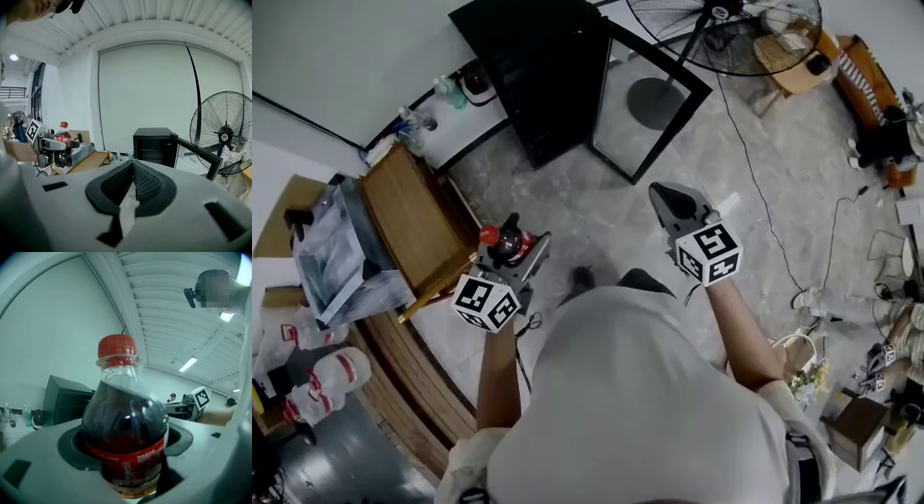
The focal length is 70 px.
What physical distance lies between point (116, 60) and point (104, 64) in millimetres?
268

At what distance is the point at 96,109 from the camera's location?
4.421 feet

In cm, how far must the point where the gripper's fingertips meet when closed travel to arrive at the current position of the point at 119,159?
133.0

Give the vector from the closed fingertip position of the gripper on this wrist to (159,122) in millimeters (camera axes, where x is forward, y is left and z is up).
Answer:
(1048, -556, 115)

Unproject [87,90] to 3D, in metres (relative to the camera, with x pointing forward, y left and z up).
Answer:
(1.182, 0.682, 0.617)

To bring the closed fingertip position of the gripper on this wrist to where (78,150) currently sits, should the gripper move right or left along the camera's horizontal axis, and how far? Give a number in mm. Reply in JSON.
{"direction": "left", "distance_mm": 709}

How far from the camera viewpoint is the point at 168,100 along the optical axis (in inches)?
42.11

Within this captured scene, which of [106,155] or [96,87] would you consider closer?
[106,155]

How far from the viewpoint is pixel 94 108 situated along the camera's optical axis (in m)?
1.289

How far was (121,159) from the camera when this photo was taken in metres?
1.295

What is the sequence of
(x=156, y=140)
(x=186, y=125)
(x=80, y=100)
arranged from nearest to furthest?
(x=156, y=140), (x=186, y=125), (x=80, y=100)

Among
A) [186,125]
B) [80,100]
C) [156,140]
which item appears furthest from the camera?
[80,100]

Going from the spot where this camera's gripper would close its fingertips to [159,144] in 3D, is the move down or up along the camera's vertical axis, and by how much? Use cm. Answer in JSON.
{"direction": "down", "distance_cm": 13.2}

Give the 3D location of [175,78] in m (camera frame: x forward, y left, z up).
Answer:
(0.979, -0.842, 0.827)

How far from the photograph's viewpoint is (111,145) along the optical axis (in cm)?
145.8

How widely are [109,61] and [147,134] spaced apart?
5.143 ft

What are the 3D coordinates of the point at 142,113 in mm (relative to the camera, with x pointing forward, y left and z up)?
(1205, -274, 219)

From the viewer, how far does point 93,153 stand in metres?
1.171

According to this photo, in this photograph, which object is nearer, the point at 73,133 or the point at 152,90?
the point at 152,90

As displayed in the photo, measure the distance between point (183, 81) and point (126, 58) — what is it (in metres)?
1.123

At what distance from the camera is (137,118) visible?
1.244 m

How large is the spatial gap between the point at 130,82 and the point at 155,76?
0.439m

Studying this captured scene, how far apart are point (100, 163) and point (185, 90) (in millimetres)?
1756

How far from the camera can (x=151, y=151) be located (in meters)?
0.733

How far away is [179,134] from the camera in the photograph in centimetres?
109.5

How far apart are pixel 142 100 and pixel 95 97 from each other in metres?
0.864
